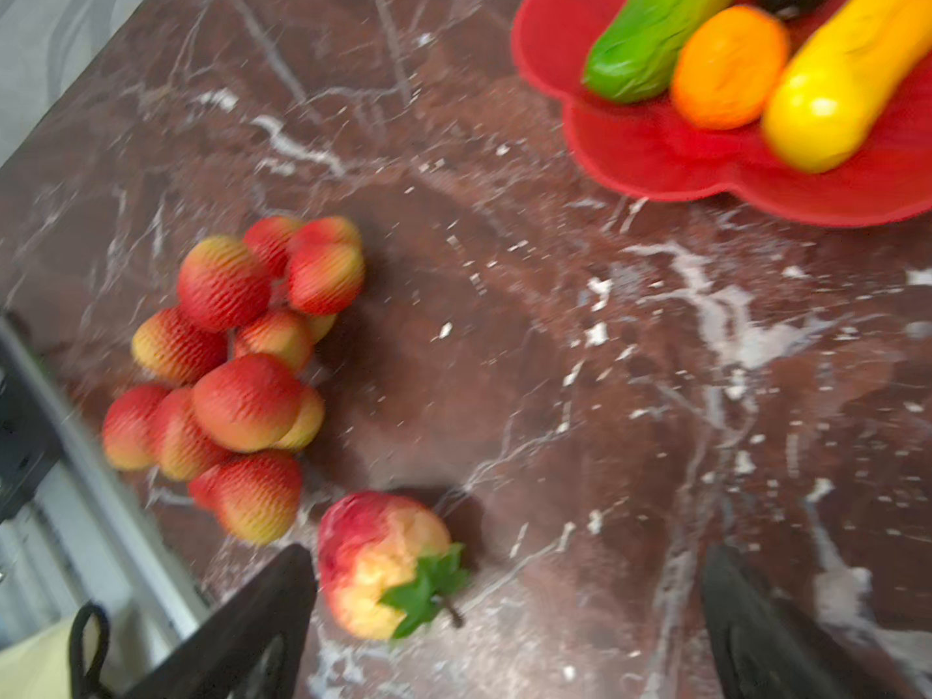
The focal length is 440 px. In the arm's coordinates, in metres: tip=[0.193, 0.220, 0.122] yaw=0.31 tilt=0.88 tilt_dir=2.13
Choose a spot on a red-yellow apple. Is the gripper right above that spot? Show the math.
Red-yellow apple: at (380, 563)
Where the gripper would land: (573, 530)
Offset right in the image ~ -0.069 m
Offset up in the image ~ -0.009 m
Image right, in the arm's axes = (cos(yaw), sin(yaw)) = (cos(0.31), sin(0.31)) = (0.952, 0.305)
Image up, in the arm's axes = (-sin(yaw), cos(yaw)) = (-0.305, 0.952)
Move = offset right * image right + offset up * image up = -0.069 * (0.952, 0.305) + (-0.009) * (-0.305, 0.952) = (-0.063, -0.030) m
Target = tip + move = (0.193, 0.220) + (-0.063, -0.030) = (0.130, 0.190) m
Length of the move = sqrt((-0.063)**2 + (-0.030)**2) = 0.070 m
Lined up (within 0.02 m)? 0.070 >= 0.02, so no
